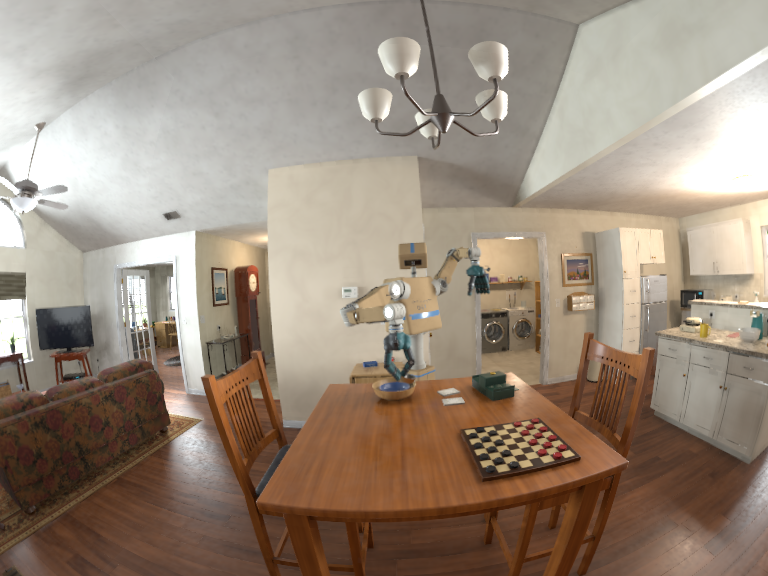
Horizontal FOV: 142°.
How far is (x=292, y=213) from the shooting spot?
3.042 m

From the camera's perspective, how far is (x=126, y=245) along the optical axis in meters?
3.928

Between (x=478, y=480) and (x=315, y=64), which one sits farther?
(x=315, y=64)

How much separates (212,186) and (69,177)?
2.288m

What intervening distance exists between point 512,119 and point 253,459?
10.763ft

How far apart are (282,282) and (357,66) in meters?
2.160

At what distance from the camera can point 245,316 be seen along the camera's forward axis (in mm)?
5101

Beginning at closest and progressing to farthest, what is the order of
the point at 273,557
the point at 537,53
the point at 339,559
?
the point at 273,557 < the point at 339,559 < the point at 537,53

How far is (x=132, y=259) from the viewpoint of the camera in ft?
12.886

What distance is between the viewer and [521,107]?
2.376 meters

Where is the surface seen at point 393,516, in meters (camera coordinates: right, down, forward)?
(0.022, 0.533, 0.588)

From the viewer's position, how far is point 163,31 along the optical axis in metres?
1.237

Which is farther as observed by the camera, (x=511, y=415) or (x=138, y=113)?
(x=138, y=113)

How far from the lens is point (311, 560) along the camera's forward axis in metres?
0.643

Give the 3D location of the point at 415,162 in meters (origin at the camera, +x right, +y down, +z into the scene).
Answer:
(0.323, -1.289, 3.002)

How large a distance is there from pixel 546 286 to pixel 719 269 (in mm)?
3024

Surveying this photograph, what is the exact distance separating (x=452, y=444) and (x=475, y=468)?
0.517 ft

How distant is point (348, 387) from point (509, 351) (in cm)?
524.6

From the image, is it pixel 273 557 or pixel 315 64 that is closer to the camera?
pixel 273 557

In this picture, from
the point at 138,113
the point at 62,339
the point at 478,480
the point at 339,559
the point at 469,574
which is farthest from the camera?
the point at 62,339

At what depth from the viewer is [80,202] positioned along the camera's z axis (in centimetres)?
285.3

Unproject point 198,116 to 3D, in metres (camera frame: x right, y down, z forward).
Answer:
(-1.758, -1.626, 2.263)

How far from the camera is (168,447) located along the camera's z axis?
2.302 metres
